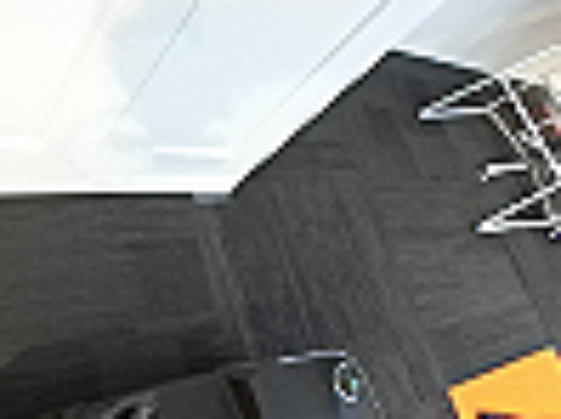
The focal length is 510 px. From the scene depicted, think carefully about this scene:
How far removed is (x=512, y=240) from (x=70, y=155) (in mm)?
1703

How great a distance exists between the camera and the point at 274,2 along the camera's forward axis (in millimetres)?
688

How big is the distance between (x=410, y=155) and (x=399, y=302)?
61.5 cm

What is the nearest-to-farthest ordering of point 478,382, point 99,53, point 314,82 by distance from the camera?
1. point 99,53
2. point 314,82
3. point 478,382

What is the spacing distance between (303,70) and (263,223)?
512mm

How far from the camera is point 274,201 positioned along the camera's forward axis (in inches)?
53.16

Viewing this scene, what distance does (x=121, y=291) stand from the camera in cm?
97.4

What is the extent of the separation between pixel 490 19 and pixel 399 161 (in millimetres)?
824

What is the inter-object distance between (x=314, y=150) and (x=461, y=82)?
1211mm

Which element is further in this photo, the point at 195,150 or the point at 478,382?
the point at 478,382

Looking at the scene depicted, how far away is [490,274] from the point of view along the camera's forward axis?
5.920 ft

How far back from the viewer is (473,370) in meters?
1.516

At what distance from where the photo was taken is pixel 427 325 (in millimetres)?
1486

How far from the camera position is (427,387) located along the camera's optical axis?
137.0 cm

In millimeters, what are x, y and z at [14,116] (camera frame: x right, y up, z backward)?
(-395, 139, -711)

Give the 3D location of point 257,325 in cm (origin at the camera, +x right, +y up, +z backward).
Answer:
(-5.3, -26.0, -113.8)

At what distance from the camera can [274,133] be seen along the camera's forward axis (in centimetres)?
103.2

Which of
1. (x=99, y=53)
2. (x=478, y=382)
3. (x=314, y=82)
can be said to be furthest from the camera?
(x=478, y=382)

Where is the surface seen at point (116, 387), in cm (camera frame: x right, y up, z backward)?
(-29.4, -32.0, -88.1)

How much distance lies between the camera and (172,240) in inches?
43.34

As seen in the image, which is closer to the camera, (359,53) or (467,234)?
(359,53)

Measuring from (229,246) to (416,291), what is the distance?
628mm

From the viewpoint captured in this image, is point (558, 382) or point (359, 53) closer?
point (359, 53)
